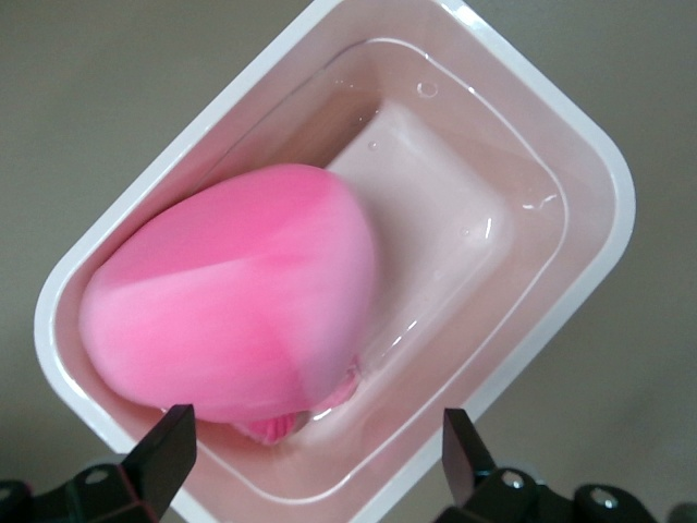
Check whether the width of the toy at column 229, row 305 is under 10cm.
No.

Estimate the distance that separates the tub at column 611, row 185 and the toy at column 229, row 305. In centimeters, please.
24cm.

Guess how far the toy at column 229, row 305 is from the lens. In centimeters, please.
25cm.

